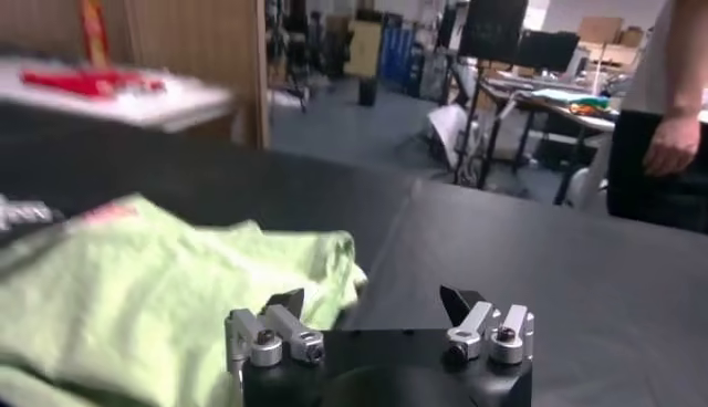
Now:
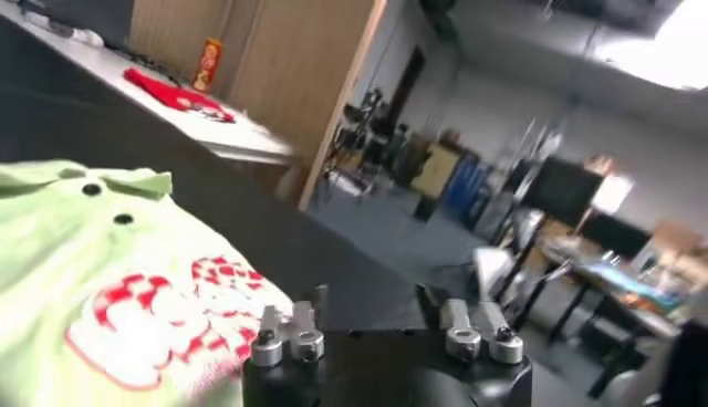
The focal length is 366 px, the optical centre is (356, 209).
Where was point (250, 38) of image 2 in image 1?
out of view
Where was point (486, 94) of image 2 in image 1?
out of view
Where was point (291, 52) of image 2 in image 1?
out of view
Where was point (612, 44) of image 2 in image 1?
out of view
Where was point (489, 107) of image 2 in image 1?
out of view
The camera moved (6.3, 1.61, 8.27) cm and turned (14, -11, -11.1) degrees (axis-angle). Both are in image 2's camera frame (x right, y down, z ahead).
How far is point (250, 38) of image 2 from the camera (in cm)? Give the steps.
Same point in image 1: out of view, so can't triangulate
Depth ≈ 149.2 cm
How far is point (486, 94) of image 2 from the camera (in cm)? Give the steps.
Same point in image 1: out of view, so can't triangulate
Depth ≈ 564.0 cm
